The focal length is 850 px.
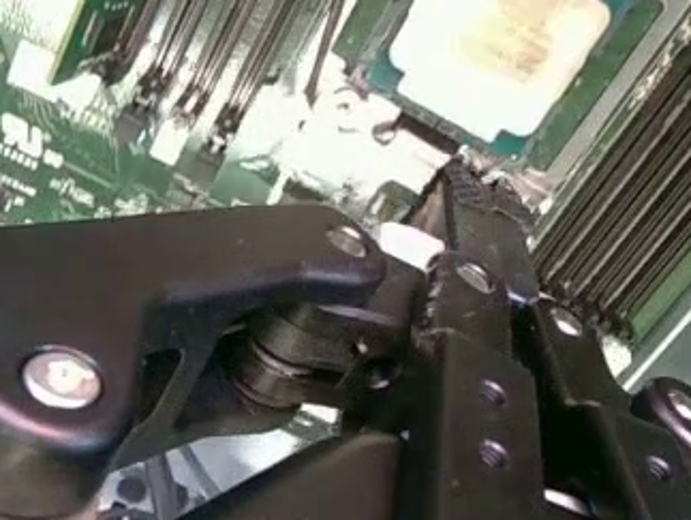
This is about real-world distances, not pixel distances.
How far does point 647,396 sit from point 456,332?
3.6cm

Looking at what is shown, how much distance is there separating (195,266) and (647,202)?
168mm

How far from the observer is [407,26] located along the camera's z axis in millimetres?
203

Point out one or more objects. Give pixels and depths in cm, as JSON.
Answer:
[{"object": "cpu", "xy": [501, 22], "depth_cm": 20.1}]

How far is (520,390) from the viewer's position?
95mm

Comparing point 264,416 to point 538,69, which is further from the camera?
point 538,69

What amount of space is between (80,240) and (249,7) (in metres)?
0.134

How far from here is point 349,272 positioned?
110mm

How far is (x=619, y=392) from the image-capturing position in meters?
0.118

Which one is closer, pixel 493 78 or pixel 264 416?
pixel 264 416

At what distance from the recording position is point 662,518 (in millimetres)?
83

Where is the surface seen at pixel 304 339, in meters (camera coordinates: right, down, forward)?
(-0.005, 0.010, 0.108)

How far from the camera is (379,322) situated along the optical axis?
11.2 cm

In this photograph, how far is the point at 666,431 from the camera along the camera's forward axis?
0.365 feet

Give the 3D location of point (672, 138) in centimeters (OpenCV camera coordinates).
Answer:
(8.6, -3.2, 21.7)

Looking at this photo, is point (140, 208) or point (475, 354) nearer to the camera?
point (475, 354)

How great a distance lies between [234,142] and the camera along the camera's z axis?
0.227m

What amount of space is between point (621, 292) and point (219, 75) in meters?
0.127
